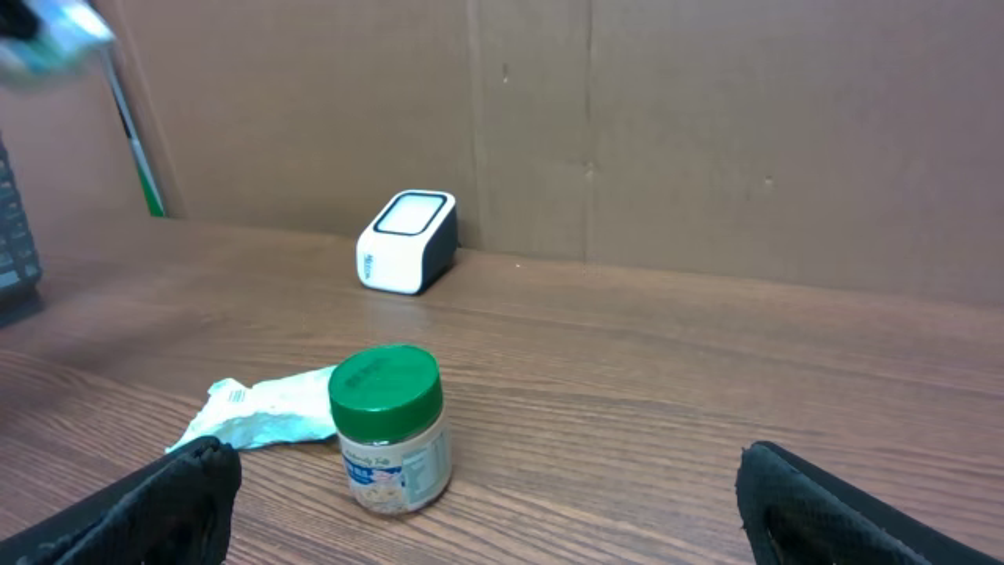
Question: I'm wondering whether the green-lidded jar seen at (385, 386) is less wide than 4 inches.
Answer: yep

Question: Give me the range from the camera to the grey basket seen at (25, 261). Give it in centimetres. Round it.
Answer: around 57 centimetres

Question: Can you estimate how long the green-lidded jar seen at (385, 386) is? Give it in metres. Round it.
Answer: around 0.10 metres

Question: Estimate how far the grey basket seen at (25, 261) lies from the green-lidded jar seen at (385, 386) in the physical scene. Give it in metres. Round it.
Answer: around 0.55 metres

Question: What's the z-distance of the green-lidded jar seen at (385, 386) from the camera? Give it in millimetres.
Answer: around 292 millimetres

